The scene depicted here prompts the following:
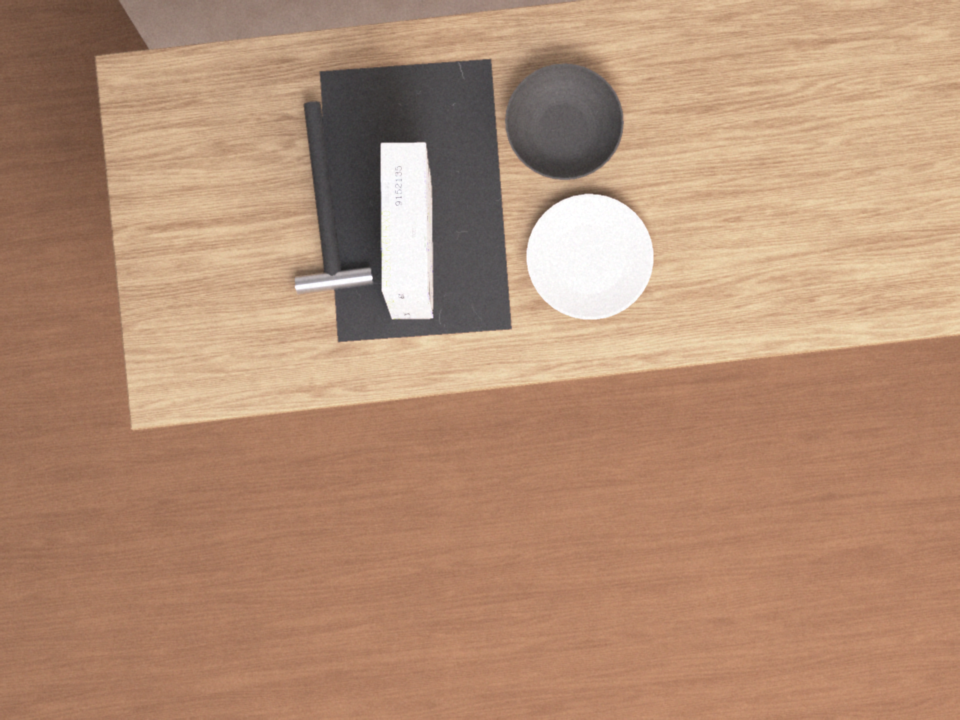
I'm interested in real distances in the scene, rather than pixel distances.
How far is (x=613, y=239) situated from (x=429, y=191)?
0.293 m

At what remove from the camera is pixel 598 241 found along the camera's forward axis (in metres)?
3.091

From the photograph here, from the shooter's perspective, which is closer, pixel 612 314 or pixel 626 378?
pixel 612 314

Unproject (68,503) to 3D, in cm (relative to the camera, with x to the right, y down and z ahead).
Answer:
(-75.1, 26.2, 389.0)

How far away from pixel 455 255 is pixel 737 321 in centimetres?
41.9

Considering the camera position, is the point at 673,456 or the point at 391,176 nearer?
the point at 391,176

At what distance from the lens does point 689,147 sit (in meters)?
3.110

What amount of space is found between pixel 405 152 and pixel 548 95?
0.376m

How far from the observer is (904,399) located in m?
3.903

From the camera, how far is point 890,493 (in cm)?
388.5

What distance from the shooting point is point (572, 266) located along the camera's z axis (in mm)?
3087

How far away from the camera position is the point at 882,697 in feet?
12.611

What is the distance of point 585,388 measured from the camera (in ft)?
12.824

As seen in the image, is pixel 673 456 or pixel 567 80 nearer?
pixel 567 80

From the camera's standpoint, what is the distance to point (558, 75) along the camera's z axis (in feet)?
10.157

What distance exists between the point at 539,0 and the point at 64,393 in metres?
1.123

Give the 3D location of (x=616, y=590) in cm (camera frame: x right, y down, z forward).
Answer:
(24.8, 41.8, 386.8)
